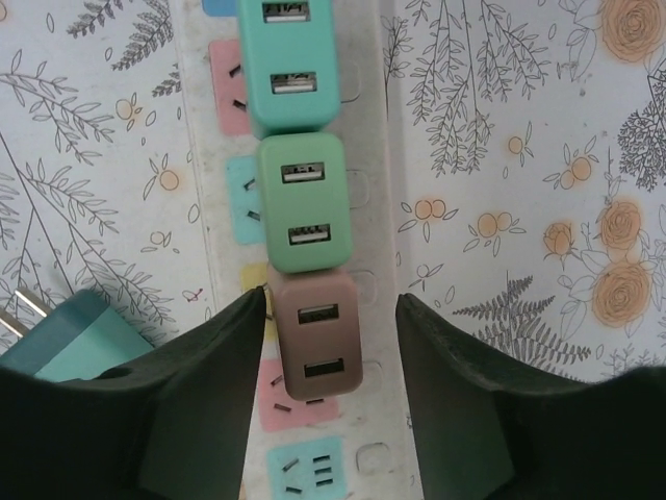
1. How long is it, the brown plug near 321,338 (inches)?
close to 1.6 inches
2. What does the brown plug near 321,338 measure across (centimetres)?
It's about 2.5 centimetres across.
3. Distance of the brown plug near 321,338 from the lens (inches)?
Roughly 5.0 inches from the viewpoint.
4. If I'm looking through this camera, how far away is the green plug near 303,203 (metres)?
It's roughly 0.118 metres from the lens.
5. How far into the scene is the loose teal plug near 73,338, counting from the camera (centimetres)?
Looks like 15.9 centimetres.
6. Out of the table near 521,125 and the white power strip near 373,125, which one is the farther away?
The table, by depth.
